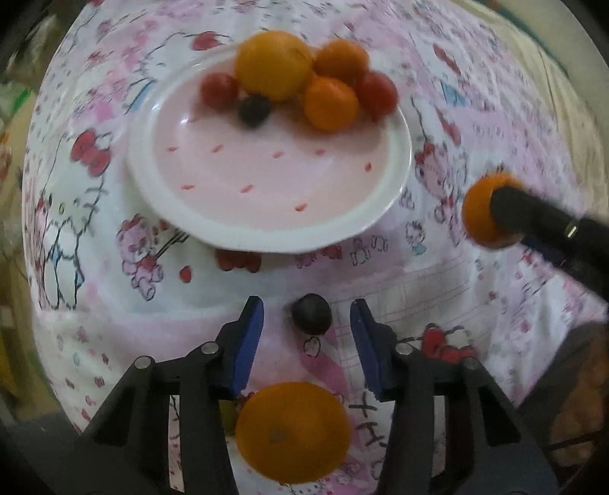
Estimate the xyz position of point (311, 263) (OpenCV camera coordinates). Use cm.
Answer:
(0.3, 1.2, 14.2)

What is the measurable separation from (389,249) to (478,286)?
0.09m

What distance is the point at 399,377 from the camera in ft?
0.21

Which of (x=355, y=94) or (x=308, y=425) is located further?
(x=355, y=94)

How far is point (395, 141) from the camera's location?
15.1 centimetres

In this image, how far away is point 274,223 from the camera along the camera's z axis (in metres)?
0.13

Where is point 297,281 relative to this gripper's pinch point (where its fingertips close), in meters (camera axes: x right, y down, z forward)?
(-0.005, -0.013, 0.008)

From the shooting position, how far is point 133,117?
0.406ft

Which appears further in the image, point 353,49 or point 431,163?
point 431,163

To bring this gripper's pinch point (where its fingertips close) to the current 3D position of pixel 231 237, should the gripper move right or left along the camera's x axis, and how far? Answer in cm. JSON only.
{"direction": "left", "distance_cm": 3.6}

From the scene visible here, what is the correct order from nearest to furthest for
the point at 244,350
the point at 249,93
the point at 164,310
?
the point at 244,350
the point at 164,310
the point at 249,93

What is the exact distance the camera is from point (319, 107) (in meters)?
0.14

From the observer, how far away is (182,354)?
112 millimetres

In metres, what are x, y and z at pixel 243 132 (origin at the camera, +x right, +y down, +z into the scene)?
(-0.045, -0.081, 0.152)

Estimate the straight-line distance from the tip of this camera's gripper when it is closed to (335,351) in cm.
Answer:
3.7

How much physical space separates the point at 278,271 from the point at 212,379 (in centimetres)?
7.9

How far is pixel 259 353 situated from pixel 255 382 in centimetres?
2.0

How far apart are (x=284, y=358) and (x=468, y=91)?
364 millimetres

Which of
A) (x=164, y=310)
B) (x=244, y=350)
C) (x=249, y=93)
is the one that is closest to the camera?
(x=244, y=350)

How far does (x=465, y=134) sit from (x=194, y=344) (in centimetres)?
30.4

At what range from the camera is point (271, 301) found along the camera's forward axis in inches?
5.22

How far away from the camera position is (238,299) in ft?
0.42

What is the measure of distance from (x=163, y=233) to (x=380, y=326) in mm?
131

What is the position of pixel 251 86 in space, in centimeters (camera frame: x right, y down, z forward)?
(-3.8, -11.1, 13.5)

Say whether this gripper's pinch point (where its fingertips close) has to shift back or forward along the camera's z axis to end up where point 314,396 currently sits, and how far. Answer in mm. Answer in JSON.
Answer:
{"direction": "back", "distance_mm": 32}

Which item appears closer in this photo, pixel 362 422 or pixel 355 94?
pixel 362 422

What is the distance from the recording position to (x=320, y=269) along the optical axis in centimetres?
14.2
